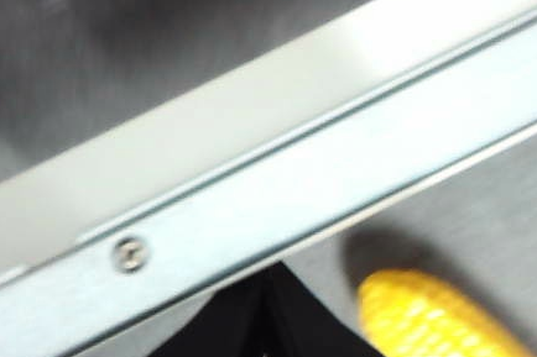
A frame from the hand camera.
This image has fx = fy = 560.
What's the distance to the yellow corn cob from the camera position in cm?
19.8
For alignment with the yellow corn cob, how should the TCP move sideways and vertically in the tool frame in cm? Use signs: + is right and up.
[+5.5, -5.3]
